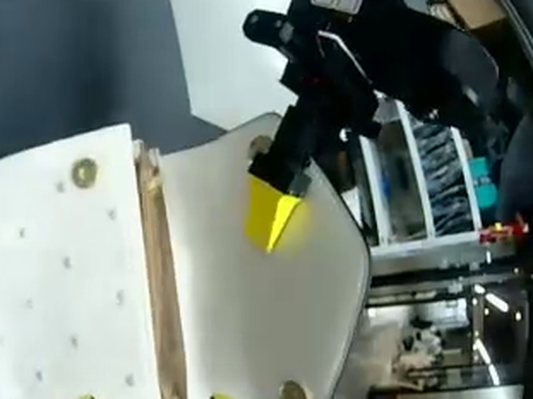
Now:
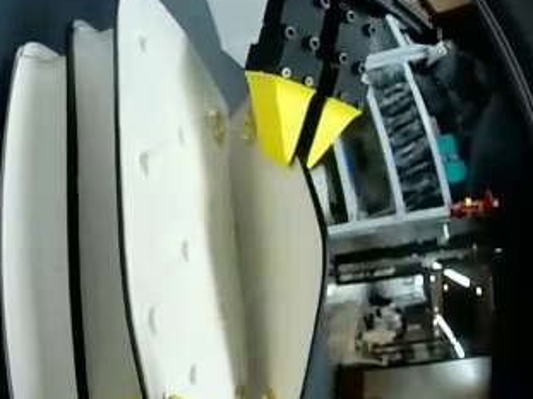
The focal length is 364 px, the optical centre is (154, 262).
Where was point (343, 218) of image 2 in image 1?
[375, 241]
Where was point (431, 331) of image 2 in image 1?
[470, 356]
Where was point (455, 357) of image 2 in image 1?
[490, 384]
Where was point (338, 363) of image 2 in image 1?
[372, 386]
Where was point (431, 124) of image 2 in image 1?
[463, 146]
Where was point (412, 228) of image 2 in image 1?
[451, 251]
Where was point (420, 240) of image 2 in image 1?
[458, 264]
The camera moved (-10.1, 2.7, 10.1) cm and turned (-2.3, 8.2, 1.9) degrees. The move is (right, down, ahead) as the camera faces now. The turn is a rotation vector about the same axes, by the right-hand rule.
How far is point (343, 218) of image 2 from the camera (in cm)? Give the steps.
Match in image 1: (375, 241)
Lens distortion: too large to triangulate
Depth ≈ 223.7 cm
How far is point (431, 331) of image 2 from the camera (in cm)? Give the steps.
Match in image 1: (470, 356)
Lens distortion: too large to triangulate
Depth ≈ 289.6 cm
